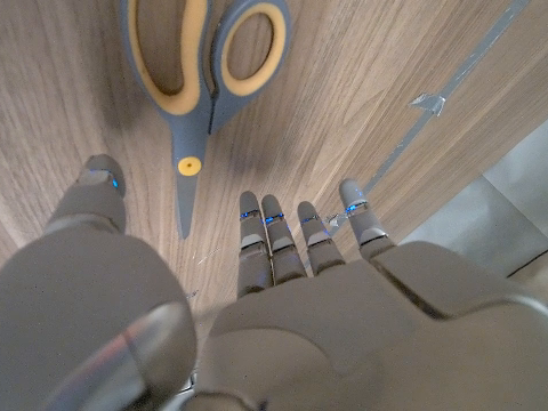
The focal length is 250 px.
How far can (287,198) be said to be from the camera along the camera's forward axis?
289 millimetres

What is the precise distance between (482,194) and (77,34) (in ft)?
1.95

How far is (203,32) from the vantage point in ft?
0.42

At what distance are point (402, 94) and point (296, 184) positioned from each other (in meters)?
0.12

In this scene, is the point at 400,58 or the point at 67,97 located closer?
the point at 67,97

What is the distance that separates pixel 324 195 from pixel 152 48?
0.772 feet

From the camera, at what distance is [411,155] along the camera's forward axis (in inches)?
13.00

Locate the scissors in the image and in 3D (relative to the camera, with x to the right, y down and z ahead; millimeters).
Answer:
(201, 80), at (-41, -64, 142)

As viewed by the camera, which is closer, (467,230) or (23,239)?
(23,239)

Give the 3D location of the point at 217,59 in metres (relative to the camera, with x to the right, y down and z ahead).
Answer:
(-0.032, -0.073, 0.139)

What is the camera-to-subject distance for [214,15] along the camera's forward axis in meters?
0.13

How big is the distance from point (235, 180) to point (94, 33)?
0.14m

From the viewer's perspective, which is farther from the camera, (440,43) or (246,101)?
(440,43)

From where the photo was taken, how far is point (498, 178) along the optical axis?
0.47 metres

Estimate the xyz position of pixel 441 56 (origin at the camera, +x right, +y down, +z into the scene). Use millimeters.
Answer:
(135, -112, 225)

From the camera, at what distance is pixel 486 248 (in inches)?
19.20

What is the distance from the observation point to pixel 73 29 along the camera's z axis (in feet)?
0.37

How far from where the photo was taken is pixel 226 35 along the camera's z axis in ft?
0.44
